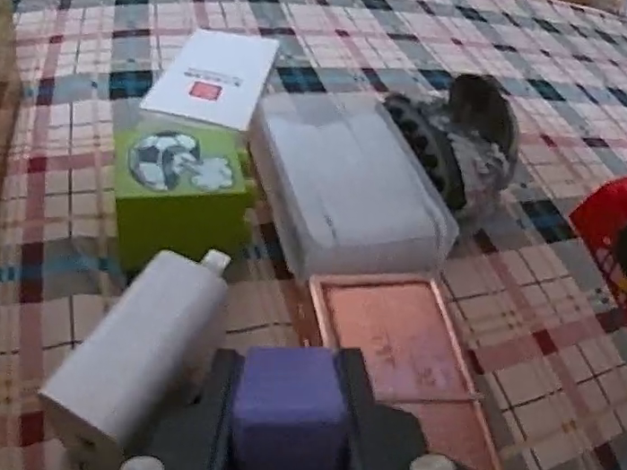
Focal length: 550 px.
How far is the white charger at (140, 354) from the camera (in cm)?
11.7
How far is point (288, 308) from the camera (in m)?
0.169
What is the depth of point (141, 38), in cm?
27.8
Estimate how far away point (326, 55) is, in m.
0.292
